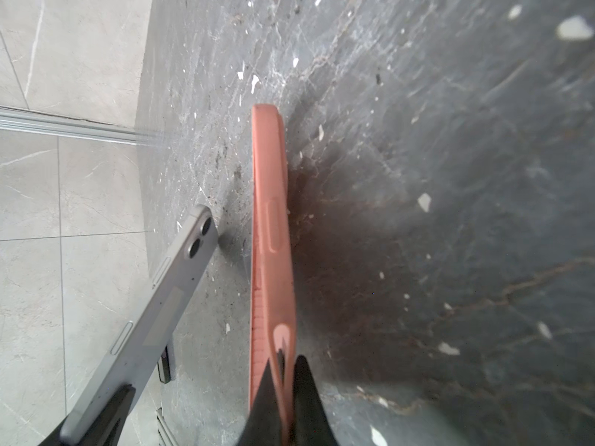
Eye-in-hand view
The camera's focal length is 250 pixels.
Tell me how far into the scene the spot at pixel 566,244 sits, measured from the camera. Measure in centimetres.
6.5 centimeters
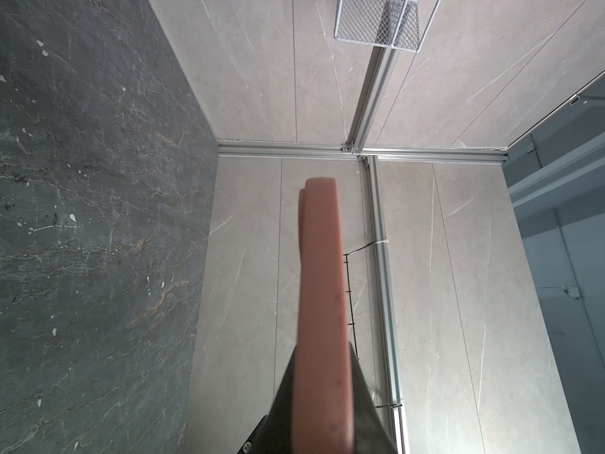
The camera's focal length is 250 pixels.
Tell me how far into the scene the spot at pixel 598,160 sits, measured from the camera. Measure in centimetres.
171.3 centimeters
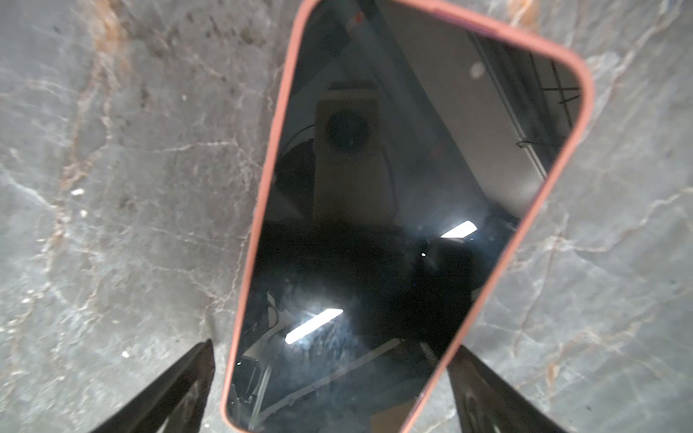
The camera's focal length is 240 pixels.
Tell me how far into the scene the spot at pixel 81,34 sits, measured from the camera. Measure in centimetres.
7.0 centimeters
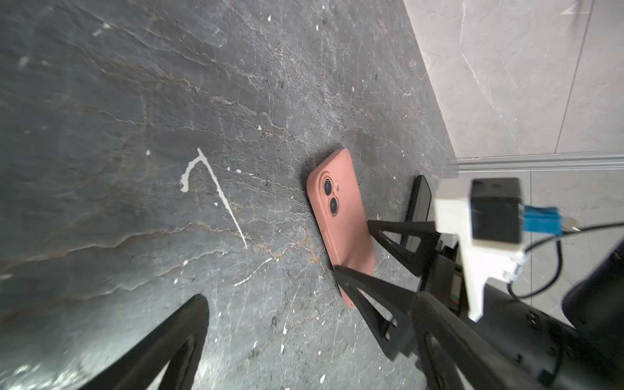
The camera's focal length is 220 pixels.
Tell me how far into the scene the spot at pixel 186,281 sits, measured from the camera. Measure in centimetres.
12.6 centimeters
